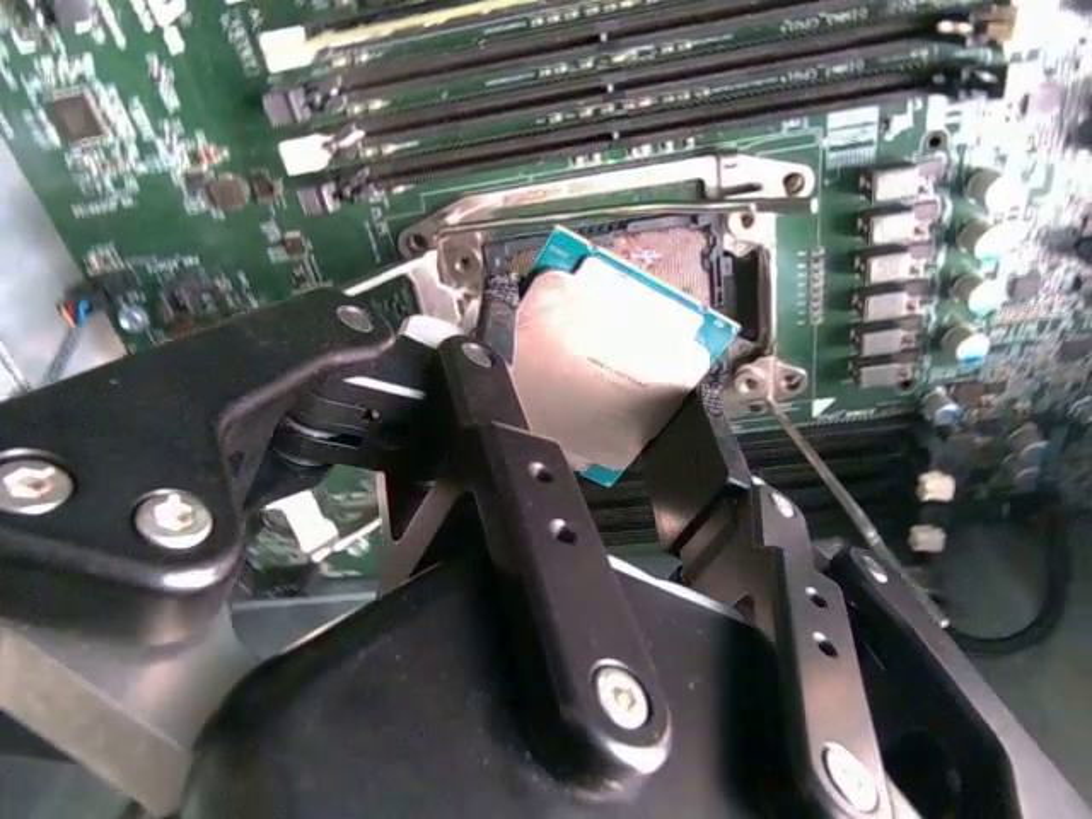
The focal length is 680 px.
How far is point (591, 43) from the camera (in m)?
0.144
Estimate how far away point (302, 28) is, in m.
0.134
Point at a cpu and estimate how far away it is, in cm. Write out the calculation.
Location: (623, 365)
Edge pixels: (518, 316), (677, 409)
Span in the image = sqrt((677 - 518)**2 + (409 - 316)**2) = 184 px
True span ~ 4.1 cm
Distance from the camera = focal length * true span / span in the image = 680 * 4.1 / 184 = 15.2 cm
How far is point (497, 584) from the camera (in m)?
0.074
